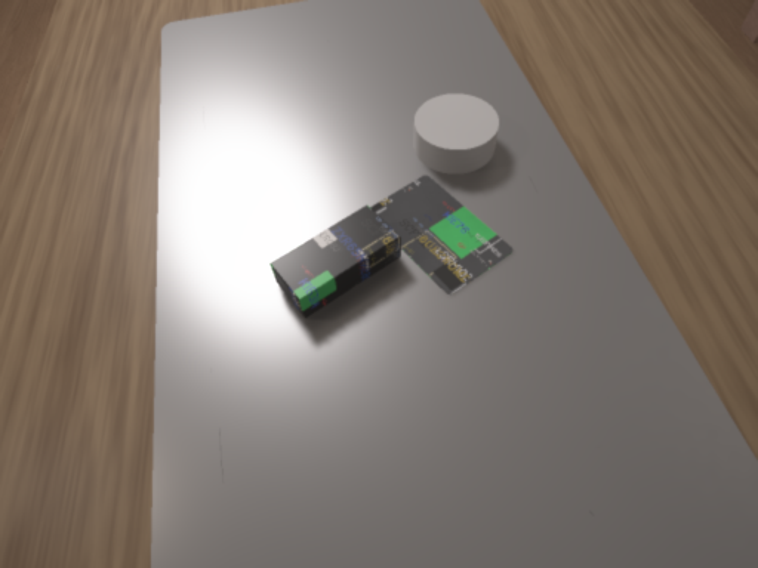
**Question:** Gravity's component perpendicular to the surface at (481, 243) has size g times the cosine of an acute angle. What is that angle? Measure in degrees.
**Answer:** approx. 0 degrees

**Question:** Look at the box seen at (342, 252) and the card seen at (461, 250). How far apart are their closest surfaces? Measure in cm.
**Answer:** approx. 0.4 cm

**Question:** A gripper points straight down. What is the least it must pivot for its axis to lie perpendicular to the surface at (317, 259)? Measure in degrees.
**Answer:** approx. 0 degrees

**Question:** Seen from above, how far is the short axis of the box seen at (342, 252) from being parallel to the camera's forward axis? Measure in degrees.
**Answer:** approx. 37 degrees

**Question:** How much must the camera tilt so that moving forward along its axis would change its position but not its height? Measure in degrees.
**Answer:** approx. 56 degrees

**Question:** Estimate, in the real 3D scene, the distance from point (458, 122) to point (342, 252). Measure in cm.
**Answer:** approx. 13.2 cm

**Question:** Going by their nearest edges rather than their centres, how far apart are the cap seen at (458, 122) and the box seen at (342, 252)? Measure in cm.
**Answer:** approx. 6.6 cm

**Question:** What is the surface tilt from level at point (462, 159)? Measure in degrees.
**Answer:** approx. 90 degrees

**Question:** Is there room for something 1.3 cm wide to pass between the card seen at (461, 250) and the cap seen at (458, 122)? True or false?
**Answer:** false

